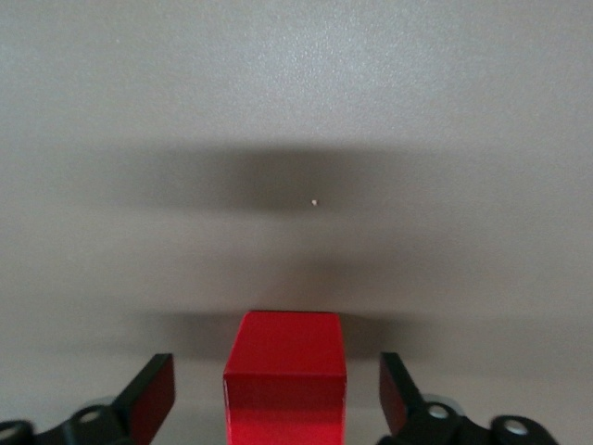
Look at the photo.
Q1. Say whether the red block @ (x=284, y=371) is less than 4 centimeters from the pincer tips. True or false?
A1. true

